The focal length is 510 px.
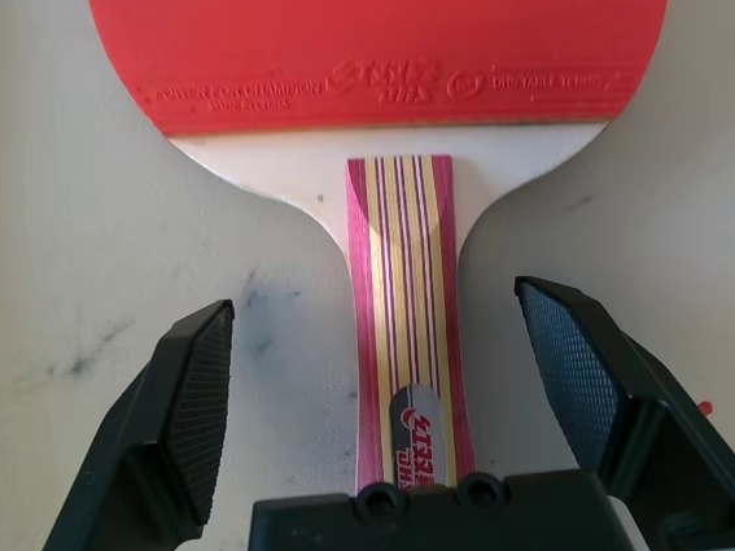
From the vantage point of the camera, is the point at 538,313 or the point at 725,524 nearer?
the point at 725,524

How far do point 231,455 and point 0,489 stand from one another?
2.68 inches

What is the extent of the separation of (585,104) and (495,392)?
84 mm

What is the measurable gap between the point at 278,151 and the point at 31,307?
8.9 centimetres

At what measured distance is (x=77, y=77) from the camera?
0.474ft

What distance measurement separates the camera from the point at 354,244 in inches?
4.76

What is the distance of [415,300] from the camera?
0.119 meters

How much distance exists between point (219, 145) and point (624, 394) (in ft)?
0.332

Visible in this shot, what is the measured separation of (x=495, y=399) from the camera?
0.500ft

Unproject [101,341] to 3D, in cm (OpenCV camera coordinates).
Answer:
(-7.7, 1.9, 14.9)

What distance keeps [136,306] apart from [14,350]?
38 millimetres

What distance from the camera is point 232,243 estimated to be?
150 millimetres

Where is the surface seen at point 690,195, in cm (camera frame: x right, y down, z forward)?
(9.8, -2.4, 15.1)

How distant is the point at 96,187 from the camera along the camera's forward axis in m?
0.146

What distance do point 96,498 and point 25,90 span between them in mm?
126

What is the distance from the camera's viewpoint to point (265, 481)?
15.3 centimetres

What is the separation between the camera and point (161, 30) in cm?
11.7

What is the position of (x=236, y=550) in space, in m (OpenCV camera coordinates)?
(-0.039, 0.083, 0.153)

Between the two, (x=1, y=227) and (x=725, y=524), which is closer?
(x=725, y=524)

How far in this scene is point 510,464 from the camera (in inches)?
6.05

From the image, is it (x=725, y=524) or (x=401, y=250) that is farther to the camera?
(x=401, y=250)
